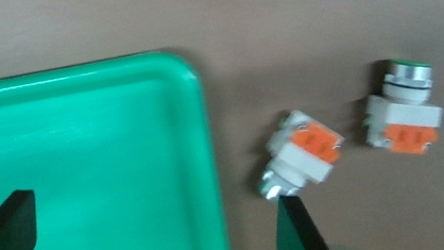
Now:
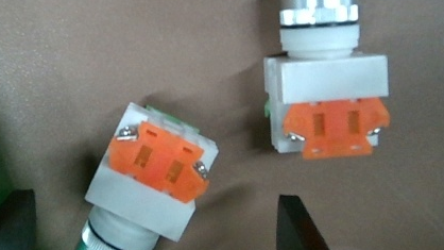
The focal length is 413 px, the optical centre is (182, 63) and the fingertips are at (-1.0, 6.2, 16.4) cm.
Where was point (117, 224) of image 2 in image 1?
[290, 171]
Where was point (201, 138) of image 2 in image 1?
[335, 133]
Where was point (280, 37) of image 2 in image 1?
[383, 87]
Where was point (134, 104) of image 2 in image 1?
[303, 111]
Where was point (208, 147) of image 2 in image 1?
[340, 138]
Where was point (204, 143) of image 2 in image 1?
[338, 135]
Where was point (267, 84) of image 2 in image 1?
[370, 109]
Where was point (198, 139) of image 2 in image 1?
[336, 133]
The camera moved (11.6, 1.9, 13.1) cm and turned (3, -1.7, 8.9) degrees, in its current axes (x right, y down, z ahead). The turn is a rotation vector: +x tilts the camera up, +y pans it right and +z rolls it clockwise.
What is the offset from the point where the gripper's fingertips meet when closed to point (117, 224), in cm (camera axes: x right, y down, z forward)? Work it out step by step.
In image 1: (290, 171)
Lens distortion: small
With the camera's turn undone = (290, 171) rotated by (-3, 1.7, -8.9) degrees = (322, 176)
Disparity in x = 322 - 117 = 205 px
Pixels from centre = 322 - 182 = 140 px
Depth = (focal length * move right - pixels from centre * move ahead) / disparity = (413 * 11.6 - 140 * 13.1) / 205 = (4790.8 - 1834) / 205 = 2956.8 / 205 = 14.4 cm
Right of the camera = (x - centre x) * depth / focal length = (117 - 182) * 14.4 / 413 = -2.3 cm
Down from the camera = (y - centre y) * depth / focal length = (224 - 63) * 14.4 / 413 = 5.6 cm
Offset = (right, down, depth) - fingertips = (-2.3, 5.6, 14.4) - (-1.0, 6.2, 16.4) = (-1.3, -0.6, -2.0) cm
Between the fingers? yes
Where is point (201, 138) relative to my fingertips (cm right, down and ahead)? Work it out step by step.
In image 1: (335, 133)
Lens distortion: small
With the camera's turn undone = (335, 133) rotated by (-3, 1.7, -8.9) degrees = (361, 130)
Disparity in x = 361 - 201 = 160 px
Pixels from centre = 361 - 182 = 179 px
Depth = (focal length * move right - pixels from centre * move ahead) / disparity = (413 * 11.6 - 179 * 13.1) / 160 = (4790.8 - 2344.9) / 160 = 2445.9 / 160 = 15.3 cm
Right of the camera = (x - centre x) * depth / focal length = (201 - 182) * 15.3 / 413 = 0.7 cm
Down from the camera = (y - centre y) * depth / focal length = (138 - 63) * 15.3 / 413 = 2.8 cm
Offset = (right, down, depth) - fingertips = (0.7, 2.8, 15.3) - (-1.0, 6.2, 16.4) = (1.7, -3.4, -1.1) cm
Between the fingers? no
